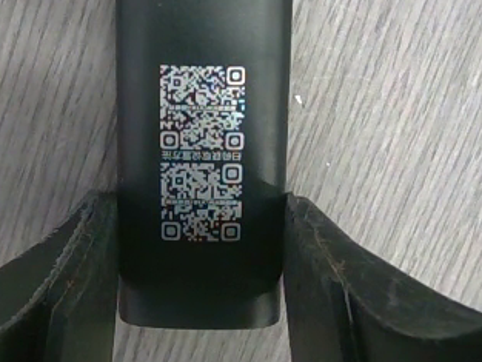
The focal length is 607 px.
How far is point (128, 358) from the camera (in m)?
0.160
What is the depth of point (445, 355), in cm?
4.8
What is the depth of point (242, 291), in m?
0.140
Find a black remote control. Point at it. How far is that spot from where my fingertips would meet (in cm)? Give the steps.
Where the fingertips would meet: pixel (202, 207), depth: about 14.9 cm
Black remote control: pixel (202, 37), depth: about 13.2 cm
Ahead = object depth - fingertip depth = 13.2 - 14.9 = -1.7 cm
Right of the fingertips: about 0.0 cm
Down from the fingertips: about -3.9 cm
Straight-line distance = sqrt(ahead^2 + right^2 + down^2) = sqrt((-1.7)^2 + 0.0^2 + (-3.9)^2) = 4.3 cm
